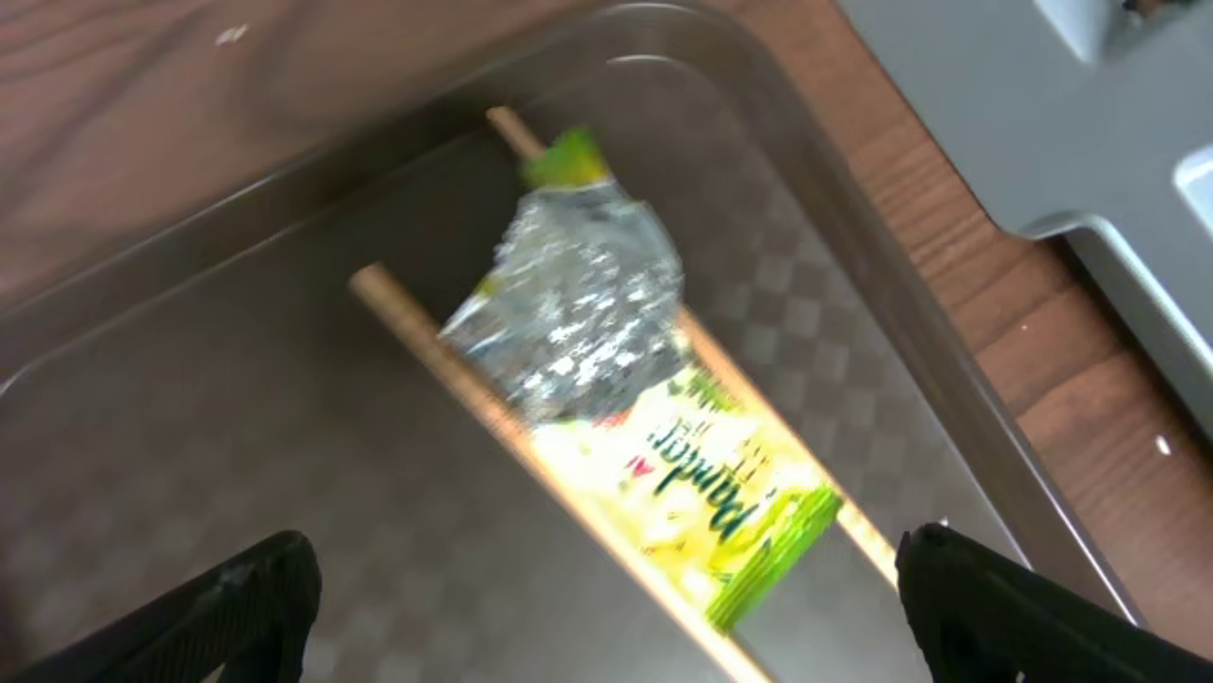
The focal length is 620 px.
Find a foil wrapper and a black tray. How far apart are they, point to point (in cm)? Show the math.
Foil wrapper: pixel (561, 329), depth ~ 16.6 cm
Black tray: pixel (224, 416), depth ~ 19.2 cm
Gap in the image plane ~ 11.1 cm
Depth gap = 19.2 - 16.6 = 2.6 cm
Total distance = sqrt(gap in the image plane**2 + depth gap**2) = sqrt(11.1**2 + 2.6**2) = 11.4 cm
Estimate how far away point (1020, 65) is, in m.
0.18
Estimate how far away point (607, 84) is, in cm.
21.8
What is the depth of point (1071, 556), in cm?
20.7
